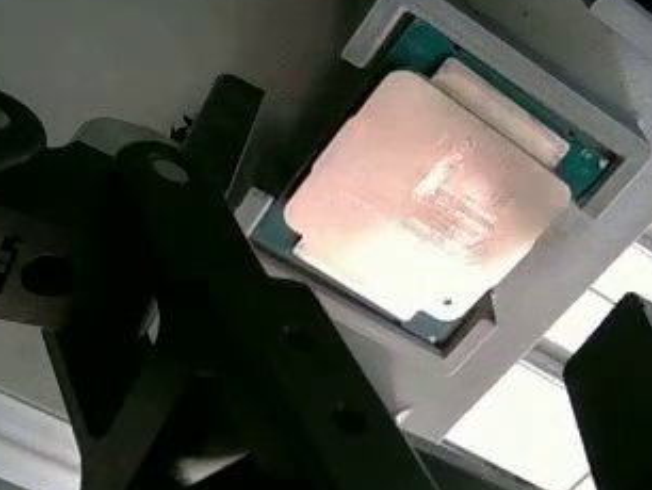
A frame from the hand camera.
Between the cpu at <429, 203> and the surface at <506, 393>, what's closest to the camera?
cpu at <429, 203>
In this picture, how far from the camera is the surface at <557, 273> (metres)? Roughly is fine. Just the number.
0.18
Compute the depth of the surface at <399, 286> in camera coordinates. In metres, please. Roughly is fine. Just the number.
0.17
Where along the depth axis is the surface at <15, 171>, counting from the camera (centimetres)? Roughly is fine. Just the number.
10
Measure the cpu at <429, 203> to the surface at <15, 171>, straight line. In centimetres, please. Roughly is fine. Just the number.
8
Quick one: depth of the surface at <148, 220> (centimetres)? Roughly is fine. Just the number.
10
